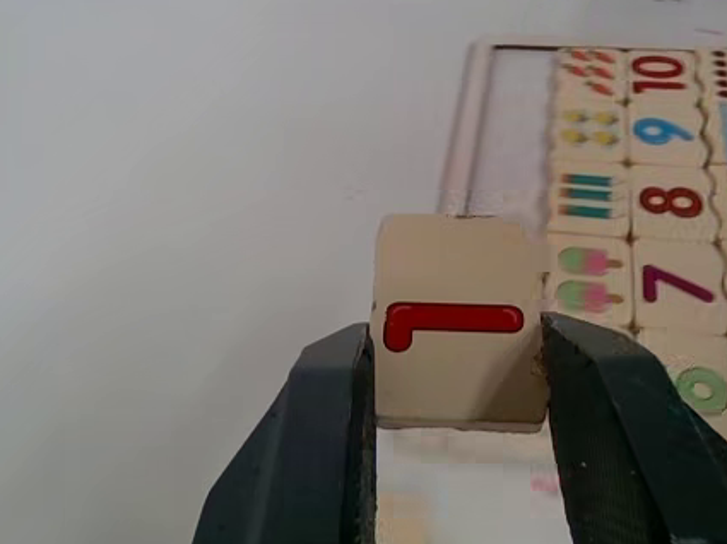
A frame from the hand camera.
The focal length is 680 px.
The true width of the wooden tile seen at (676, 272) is 2.6 centimetres.
